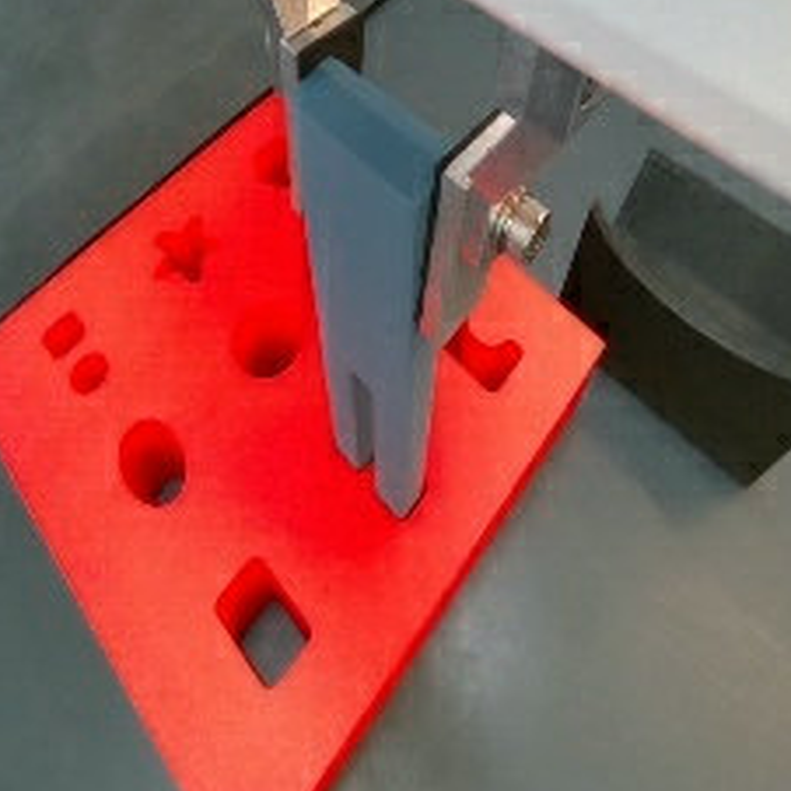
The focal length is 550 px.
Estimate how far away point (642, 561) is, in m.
0.265
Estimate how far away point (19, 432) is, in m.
0.252
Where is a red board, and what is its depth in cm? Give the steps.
Pixel: (176, 348)
Edges: (25, 302), (446, 597)
Size in the image = √((446 - 25)² + (597 - 302)²) = 514 px
Actual size ≈ 23.6 cm
Distance from the camera = focal length · actual size / size in the image = 550 · 23.6 / 514 = 25.3 cm
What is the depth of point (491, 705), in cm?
24.1
